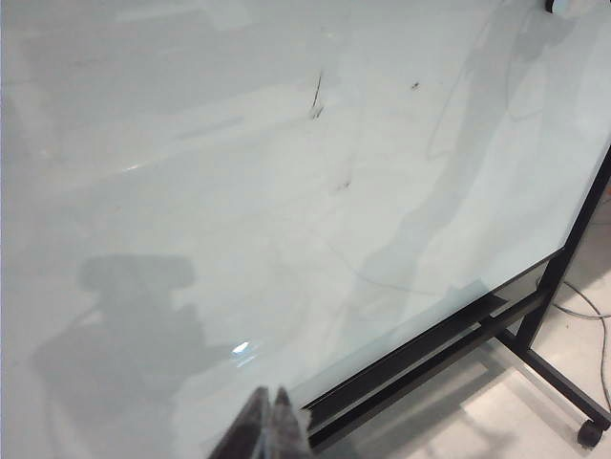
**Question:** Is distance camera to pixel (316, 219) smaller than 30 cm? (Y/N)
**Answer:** N

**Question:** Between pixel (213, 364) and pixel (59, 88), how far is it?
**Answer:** 301 mm

